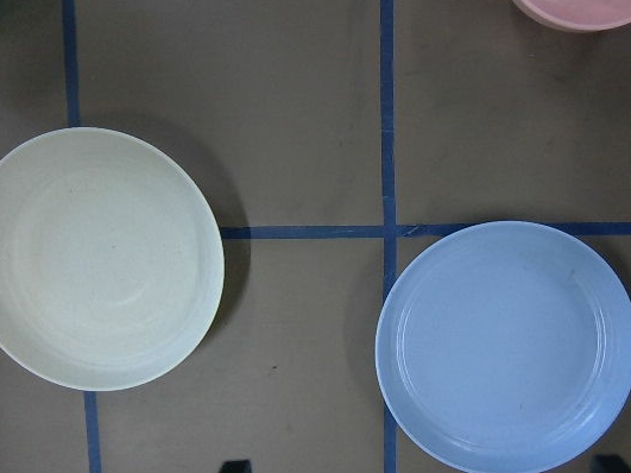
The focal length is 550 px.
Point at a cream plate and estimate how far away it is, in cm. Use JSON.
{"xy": [105, 257], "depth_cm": 43.9}
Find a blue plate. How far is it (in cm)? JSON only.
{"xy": [508, 346], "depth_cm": 44.5}
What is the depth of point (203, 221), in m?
0.426
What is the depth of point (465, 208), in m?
0.437
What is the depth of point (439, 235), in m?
0.440
